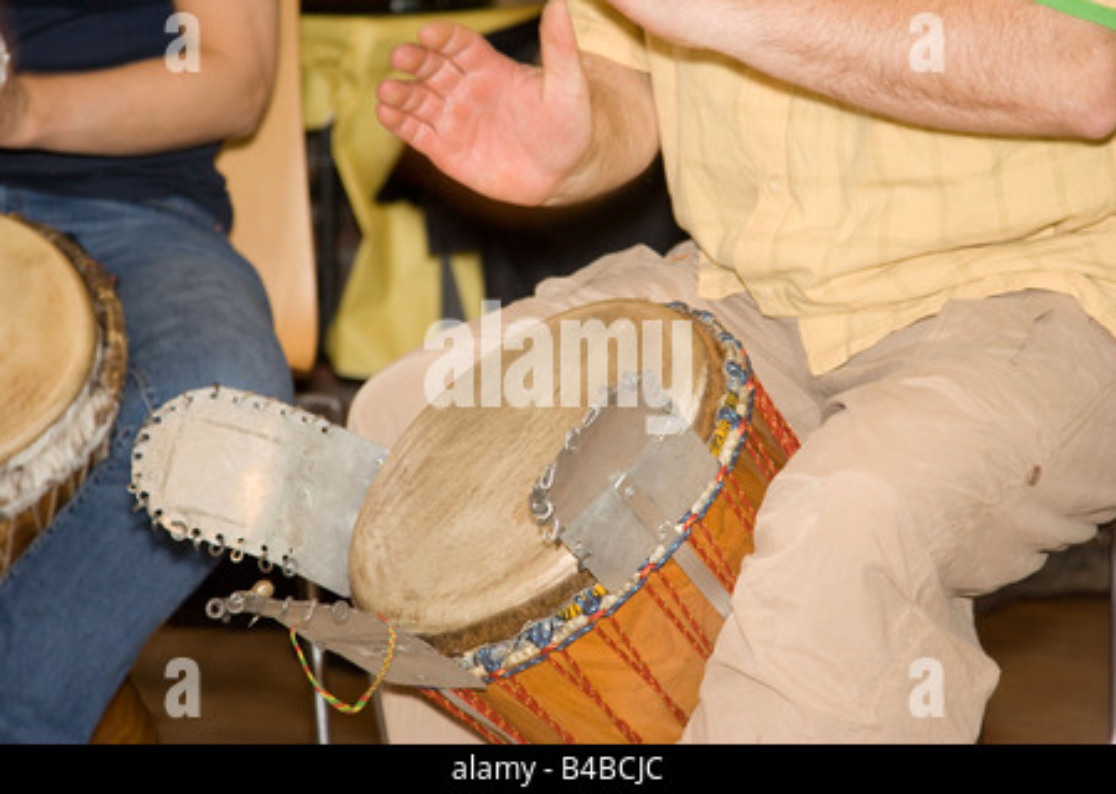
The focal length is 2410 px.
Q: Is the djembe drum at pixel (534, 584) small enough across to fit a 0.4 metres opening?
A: yes
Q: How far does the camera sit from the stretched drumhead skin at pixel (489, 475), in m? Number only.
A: 1.66
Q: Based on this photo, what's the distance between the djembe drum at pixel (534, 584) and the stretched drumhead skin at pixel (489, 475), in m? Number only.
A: 0.11
